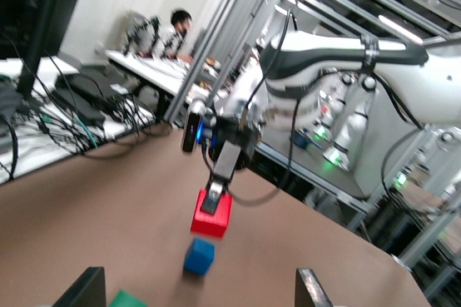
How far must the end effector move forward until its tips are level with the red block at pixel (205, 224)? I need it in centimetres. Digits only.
40.6
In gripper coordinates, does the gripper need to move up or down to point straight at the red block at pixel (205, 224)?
down
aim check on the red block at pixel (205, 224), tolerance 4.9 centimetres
no
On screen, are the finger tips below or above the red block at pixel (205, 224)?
below
